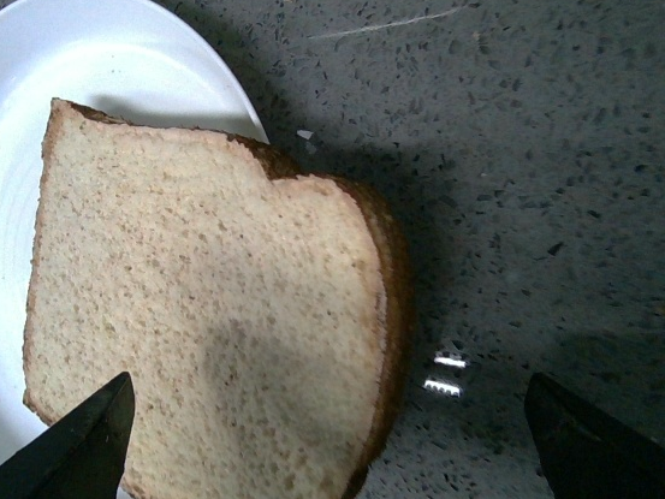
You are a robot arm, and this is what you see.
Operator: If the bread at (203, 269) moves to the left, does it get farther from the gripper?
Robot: yes
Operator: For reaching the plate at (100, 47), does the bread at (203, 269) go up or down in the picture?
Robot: up
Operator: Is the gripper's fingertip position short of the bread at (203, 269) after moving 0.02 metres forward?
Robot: yes
